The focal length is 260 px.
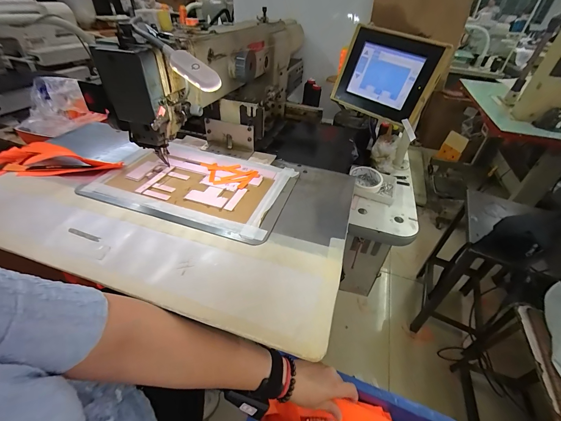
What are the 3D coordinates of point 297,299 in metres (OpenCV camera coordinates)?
(0.023, 0.117, 0.340)

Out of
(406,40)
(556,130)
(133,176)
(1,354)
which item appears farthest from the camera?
(556,130)

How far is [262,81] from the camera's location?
79.2 centimetres

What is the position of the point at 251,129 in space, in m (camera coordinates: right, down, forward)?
(-0.067, -0.185, 0.592)

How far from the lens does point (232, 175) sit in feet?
1.802

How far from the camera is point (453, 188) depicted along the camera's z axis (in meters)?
1.833

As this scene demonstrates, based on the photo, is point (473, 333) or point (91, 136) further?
point (473, 333)

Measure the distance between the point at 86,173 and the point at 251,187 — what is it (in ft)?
1.081

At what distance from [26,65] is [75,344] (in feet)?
4.013

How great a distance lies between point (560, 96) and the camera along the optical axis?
1.213m

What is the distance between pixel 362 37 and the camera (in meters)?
0.487

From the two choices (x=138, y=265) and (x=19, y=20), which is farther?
(x=19, y=20)

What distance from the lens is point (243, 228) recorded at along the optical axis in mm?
433

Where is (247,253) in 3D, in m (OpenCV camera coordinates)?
(-0.051, 0.066, 0.400)

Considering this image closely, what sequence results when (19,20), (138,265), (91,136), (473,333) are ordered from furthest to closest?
(473,333) → (19,20) → (91,136) → (138,265)

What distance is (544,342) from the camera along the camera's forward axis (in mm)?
681

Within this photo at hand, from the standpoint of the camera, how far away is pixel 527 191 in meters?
1.378

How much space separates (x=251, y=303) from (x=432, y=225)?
5.439 ft

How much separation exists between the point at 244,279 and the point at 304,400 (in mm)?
209

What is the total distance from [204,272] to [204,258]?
25mm

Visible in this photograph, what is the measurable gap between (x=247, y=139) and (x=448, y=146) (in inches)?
87.85

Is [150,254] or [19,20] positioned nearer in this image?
[150,254]

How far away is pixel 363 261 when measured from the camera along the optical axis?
30.70 inches
